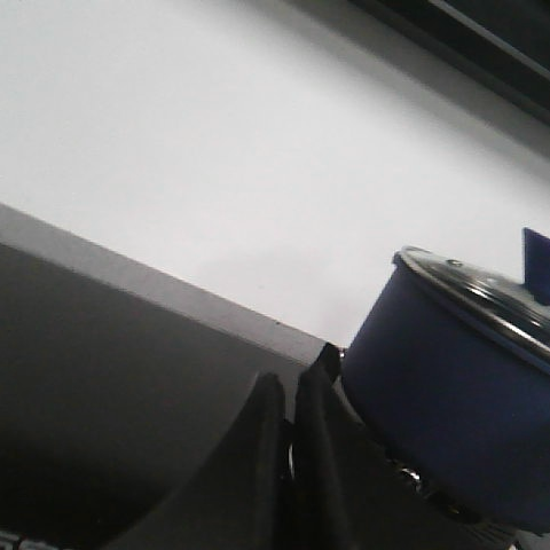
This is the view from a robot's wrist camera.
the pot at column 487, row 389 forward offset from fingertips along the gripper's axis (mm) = 129
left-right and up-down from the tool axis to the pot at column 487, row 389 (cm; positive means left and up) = -9.4, -8.2
